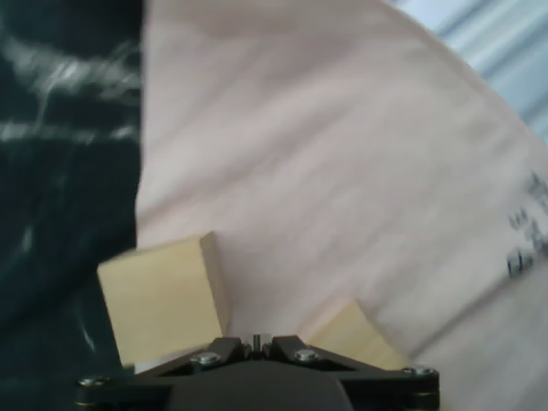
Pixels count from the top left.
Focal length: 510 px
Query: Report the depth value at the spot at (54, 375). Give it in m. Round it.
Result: 0.36 m
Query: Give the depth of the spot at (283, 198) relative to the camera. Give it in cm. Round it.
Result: 35 cm
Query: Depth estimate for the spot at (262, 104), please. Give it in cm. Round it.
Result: 34 cm
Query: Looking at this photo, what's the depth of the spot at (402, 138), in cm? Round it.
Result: 34 cm
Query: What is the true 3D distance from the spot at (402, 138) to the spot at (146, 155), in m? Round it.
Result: 0.17 m
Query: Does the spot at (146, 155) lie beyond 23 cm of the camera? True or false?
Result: true
